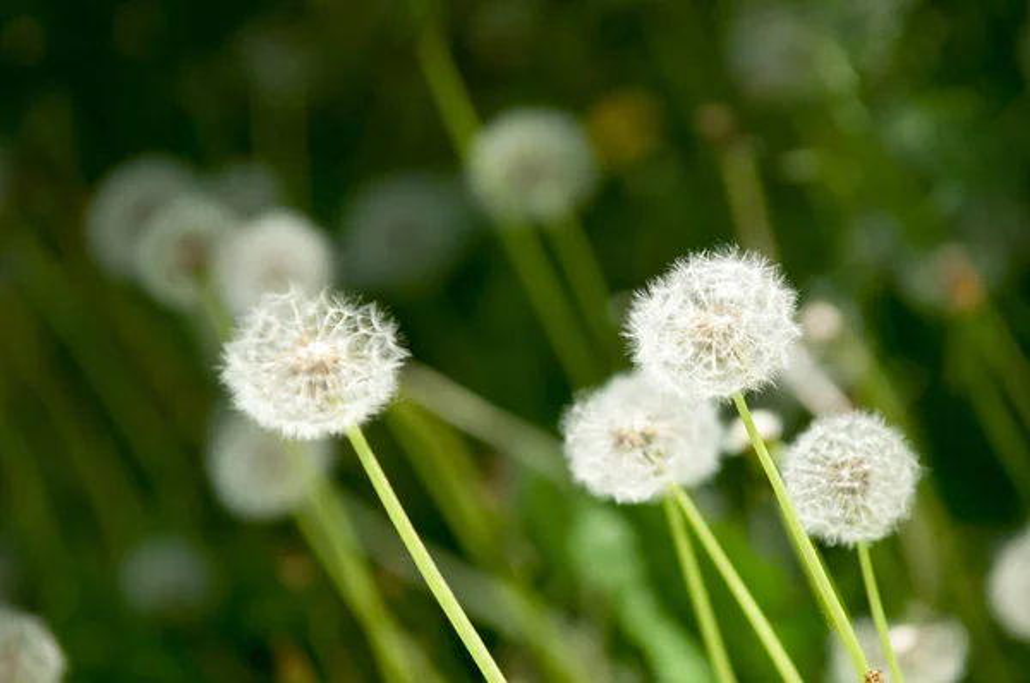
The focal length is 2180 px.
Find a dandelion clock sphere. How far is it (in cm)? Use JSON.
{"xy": [313, 364], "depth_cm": 51.0}
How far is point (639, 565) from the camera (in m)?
0.73
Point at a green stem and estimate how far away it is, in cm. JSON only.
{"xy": [805, 544], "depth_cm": 46.8}
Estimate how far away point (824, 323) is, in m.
0.67
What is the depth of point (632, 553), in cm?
73.4
